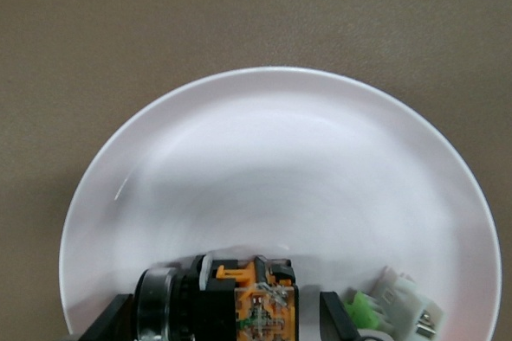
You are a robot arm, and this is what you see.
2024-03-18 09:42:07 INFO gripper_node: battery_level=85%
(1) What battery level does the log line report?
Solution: The log line reports a battery level of 85%.
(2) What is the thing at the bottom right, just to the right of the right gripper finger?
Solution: A white and green plastic part
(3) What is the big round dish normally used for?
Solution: Serving food
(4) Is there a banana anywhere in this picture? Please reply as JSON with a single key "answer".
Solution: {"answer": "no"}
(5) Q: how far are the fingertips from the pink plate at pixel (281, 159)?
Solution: roughly 75 millimeters
